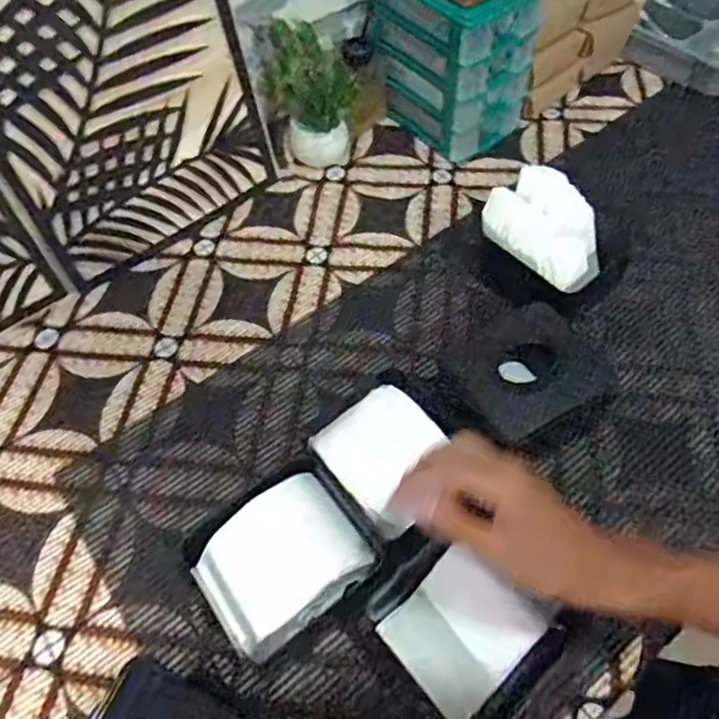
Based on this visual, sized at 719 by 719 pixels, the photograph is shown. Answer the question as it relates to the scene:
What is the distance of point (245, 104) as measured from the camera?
0.79 meters

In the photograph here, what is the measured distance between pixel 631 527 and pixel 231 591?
35.6 centimetres

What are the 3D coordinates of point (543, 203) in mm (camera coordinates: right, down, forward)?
(194, -165, 673)

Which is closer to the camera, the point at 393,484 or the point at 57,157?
the point at 393,484

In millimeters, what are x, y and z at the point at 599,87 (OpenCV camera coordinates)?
(369, -421, 966)

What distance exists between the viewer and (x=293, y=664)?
21.93 inches

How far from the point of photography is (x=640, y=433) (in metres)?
0.66

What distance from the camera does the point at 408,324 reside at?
742 millimetres

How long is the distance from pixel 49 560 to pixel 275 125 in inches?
23.18

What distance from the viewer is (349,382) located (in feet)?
2.30

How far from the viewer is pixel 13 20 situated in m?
0.58

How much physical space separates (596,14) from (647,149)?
0.22 meters

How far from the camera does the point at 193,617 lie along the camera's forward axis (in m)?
0.58

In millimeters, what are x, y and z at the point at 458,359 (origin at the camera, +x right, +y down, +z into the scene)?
(107, -2, 705)

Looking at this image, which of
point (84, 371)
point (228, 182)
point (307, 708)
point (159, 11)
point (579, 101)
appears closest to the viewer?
point (307, 708)

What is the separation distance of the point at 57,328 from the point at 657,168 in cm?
83.8

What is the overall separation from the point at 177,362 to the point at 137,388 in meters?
0.05

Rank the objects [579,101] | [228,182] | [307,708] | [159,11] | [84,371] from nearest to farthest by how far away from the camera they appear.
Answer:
[307,708] → [159,11] → [84,371] → [228,182] → [579,101]

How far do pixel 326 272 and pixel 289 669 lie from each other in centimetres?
43.3

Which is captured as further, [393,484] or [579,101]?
[579,101]

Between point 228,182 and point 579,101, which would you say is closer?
point 228,182

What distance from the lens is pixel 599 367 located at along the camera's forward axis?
0.69 m

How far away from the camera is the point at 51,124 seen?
0.66m
